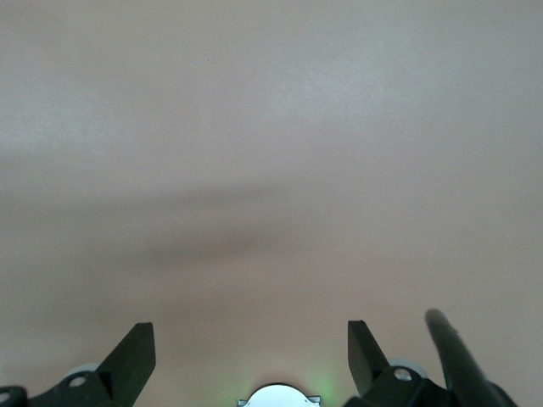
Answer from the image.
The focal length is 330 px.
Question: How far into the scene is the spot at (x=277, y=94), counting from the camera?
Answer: 23 in

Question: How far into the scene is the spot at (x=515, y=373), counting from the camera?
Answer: 27 in

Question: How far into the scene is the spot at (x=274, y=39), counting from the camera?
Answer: 22 in

